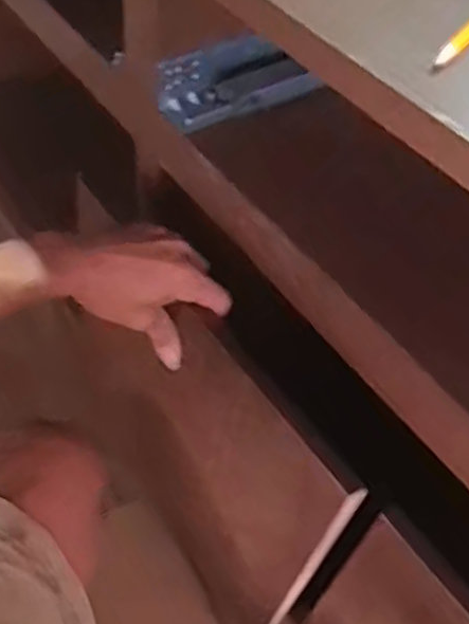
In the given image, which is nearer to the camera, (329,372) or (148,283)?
(148,283)

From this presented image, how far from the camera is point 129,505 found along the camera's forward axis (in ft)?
2.513

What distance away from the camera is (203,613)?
756 millimetres

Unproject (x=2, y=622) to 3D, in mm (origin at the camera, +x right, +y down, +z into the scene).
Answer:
(-184, 247, 509)

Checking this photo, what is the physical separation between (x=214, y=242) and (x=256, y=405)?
21.4cm

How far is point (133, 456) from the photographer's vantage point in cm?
76.3

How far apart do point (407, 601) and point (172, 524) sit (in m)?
0.344

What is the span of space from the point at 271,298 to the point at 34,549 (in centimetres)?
33.8

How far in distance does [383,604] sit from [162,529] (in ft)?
1.059

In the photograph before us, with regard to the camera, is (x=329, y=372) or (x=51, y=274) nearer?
(x=51, y=274)

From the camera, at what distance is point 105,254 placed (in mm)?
498

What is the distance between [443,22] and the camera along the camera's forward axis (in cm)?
70.6

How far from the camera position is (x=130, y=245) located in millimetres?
517

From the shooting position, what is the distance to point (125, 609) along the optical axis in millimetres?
759

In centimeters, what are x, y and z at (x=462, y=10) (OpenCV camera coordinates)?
(22.0, -29.4, 69.6)

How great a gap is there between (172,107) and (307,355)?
29.0cm

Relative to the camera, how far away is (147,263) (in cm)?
50.5

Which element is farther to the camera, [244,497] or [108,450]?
[108,450]

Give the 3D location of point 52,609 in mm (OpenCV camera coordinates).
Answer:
(-149, 244, 526)

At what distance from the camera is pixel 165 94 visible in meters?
0.584

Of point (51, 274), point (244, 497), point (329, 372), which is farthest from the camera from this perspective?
point (329, 372)

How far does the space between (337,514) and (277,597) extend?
0.535ft

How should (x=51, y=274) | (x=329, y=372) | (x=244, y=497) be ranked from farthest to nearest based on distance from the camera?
(x=329, y=372)
(x=244, y=497)
(x=51, y=274)
